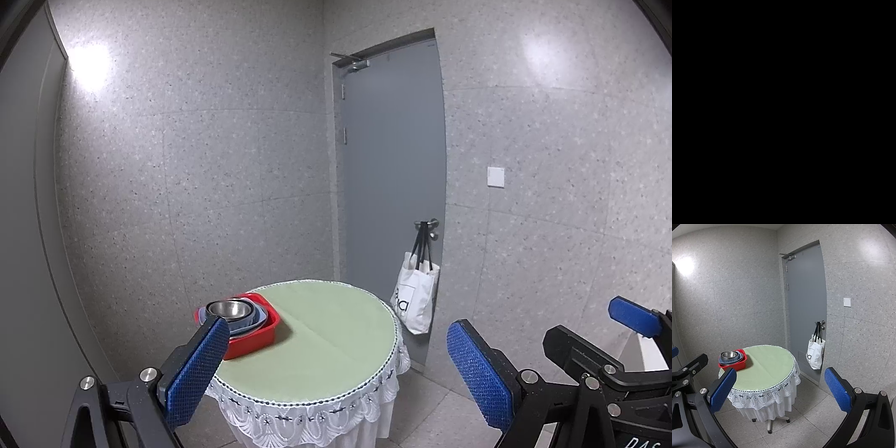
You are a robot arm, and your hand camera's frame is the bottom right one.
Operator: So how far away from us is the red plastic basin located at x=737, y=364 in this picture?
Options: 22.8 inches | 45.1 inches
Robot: 22.8 inches
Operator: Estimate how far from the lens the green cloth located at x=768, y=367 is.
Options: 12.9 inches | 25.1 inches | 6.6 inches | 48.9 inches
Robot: 25.1 inches
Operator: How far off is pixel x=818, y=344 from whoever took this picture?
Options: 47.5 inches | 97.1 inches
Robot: 47.5 inches
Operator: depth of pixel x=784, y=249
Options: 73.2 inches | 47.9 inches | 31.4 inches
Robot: 47.9 inches
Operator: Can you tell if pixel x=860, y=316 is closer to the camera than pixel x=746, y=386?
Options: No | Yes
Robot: No
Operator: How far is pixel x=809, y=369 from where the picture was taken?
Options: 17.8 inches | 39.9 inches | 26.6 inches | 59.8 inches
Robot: 59.8 inches
